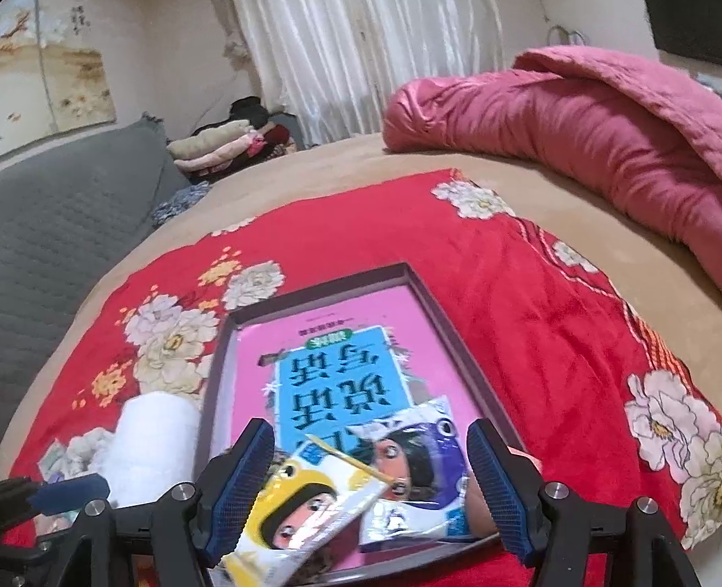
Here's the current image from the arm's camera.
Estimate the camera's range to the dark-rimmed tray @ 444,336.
Approximately 30.0 centimeters.

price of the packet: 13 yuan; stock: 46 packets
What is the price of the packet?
The packet costs 13 yuan.

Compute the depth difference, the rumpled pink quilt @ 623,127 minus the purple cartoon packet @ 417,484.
Approximately 21.3 centimeters.

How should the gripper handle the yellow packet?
Grip it gently, without crushing it

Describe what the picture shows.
A two-fingered gripper reaches over a dark-rimmed tray holding cartoon packets on a red floral cloth spread over a bed, with a pink quilt behind.

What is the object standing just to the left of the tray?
A white roll

